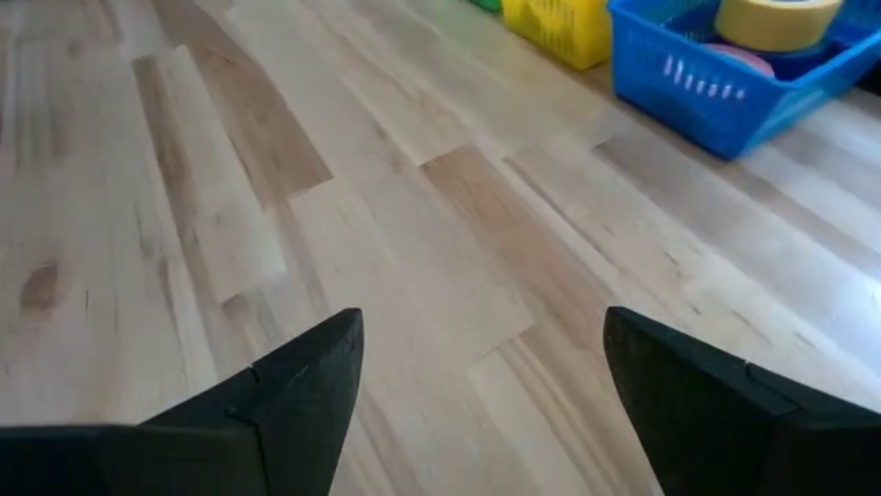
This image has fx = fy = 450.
Operator: Teleop check — nudging the hand 300 millimeters forward, would it still be short of the blue basket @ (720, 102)?
Robot: no
Operator: What does the arm have to do, in the gripper's frame, to bring its fingertips to the yellow tape roll?
Robot: 174 millimeters to the right, 87 millimeters up and 193 millimeters forward, gripper frame.
Operator: To line the hand up with the blue basket, how far left or right, and how far up or down?
Robot: 129 millimeters to the right and 46 millimeters up.
